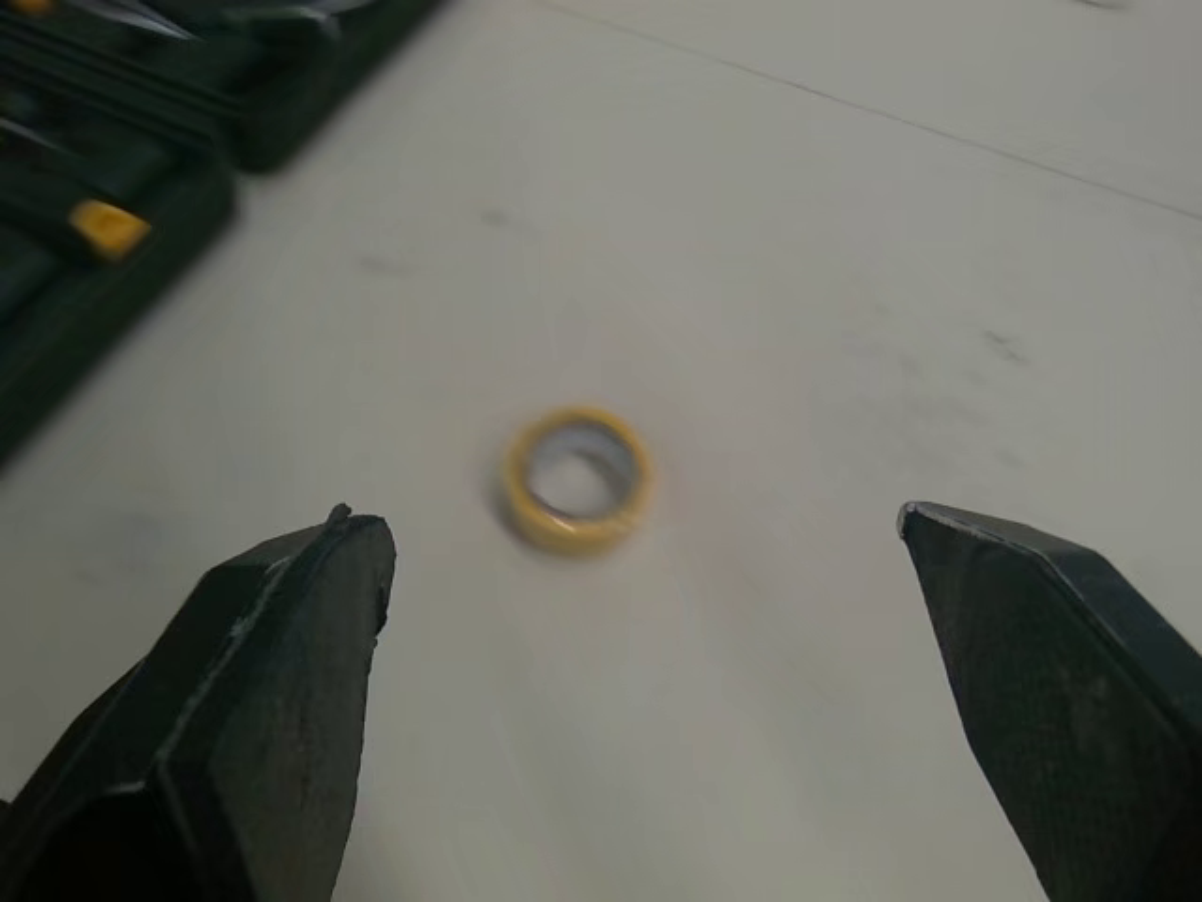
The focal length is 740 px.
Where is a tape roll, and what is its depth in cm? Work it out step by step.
Location: (590, 433)
Edges: (504, 481), (650, 481)
Apparent span = 650 − 504 = 146 px
Physical span ≈ 4.5 cm
Distance from the camera = focal length × physical span ÷ apparent span = 740 × 4.5 ÷ 146 = 22.8 cm
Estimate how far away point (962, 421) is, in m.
0.265
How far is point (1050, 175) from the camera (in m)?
0.336
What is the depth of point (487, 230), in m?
0.293
